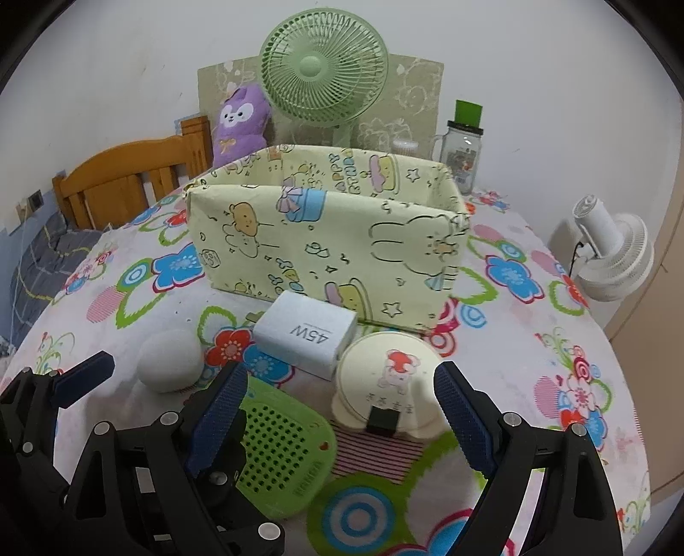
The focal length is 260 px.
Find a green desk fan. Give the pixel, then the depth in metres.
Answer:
(323, 69), 0.275 metres

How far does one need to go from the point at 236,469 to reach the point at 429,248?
0.475 ft

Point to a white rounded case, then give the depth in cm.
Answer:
(171, 362), 14.4 cm

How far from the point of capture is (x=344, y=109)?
13.23 inches

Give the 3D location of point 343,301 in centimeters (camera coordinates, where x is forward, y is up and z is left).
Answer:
(18.2, -0.6, -0.2)

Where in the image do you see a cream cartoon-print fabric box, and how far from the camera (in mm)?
[329, 240], 153 mm

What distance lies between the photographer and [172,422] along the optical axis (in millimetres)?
66

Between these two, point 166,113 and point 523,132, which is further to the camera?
point 166,113

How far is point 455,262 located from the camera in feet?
0.467

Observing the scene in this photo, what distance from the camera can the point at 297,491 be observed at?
0.334 feet

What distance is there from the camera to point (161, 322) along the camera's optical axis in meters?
0.188

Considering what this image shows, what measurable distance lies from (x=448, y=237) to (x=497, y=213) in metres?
0.362

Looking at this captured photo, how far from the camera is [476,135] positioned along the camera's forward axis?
368 millimetres

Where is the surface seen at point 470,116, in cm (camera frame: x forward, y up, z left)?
(34.9, 31.5, -23.4)

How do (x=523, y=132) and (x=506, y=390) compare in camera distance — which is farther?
(x=523, y=132)

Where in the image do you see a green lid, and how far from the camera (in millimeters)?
(468, 113), 348 millimeters

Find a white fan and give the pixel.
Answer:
(616, 252)

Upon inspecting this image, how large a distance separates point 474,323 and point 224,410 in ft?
0.640

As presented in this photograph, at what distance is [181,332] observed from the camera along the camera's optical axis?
0.162 meters

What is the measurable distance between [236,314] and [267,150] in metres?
0.180

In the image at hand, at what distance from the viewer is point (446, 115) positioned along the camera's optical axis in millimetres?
463

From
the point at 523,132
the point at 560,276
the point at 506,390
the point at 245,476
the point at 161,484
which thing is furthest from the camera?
the point at 523,132
